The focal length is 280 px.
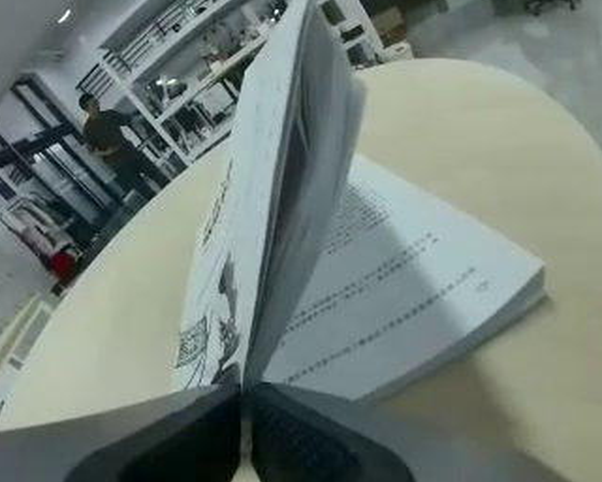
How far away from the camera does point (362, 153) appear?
0.881ft

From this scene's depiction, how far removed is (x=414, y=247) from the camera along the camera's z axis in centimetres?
15.5

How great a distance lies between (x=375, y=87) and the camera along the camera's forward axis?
388 mm

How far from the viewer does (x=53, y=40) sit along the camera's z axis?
15.994 ft

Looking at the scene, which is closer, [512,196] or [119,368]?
[512,196]

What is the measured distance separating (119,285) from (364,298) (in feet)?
1.472

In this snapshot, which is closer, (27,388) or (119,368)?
(119,368)

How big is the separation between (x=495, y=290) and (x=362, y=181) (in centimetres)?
13.8

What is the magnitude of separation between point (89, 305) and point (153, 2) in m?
2.599

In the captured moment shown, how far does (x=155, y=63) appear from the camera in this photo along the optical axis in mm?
1965

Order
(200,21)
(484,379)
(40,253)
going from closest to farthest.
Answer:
(484,379), (200,21), (40,253)

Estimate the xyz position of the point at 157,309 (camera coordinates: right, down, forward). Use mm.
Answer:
(-165, 81, 296)

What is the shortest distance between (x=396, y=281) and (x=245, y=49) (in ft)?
8.098

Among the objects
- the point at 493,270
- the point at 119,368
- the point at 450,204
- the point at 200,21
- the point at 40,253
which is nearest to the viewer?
the point at 493,270

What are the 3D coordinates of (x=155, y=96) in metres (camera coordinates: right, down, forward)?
(-1.406, -1.464, 2.416)

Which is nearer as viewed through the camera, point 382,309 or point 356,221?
point 382,309

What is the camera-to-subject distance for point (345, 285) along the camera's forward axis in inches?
6.30

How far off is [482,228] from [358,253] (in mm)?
70

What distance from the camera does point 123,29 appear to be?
178.2cm

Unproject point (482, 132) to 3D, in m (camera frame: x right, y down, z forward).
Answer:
(0.140, -0.081, 0.198)

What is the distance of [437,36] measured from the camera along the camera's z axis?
2.837 meters

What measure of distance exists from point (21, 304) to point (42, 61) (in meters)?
7.041

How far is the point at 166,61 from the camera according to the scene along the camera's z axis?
2245 millimetres
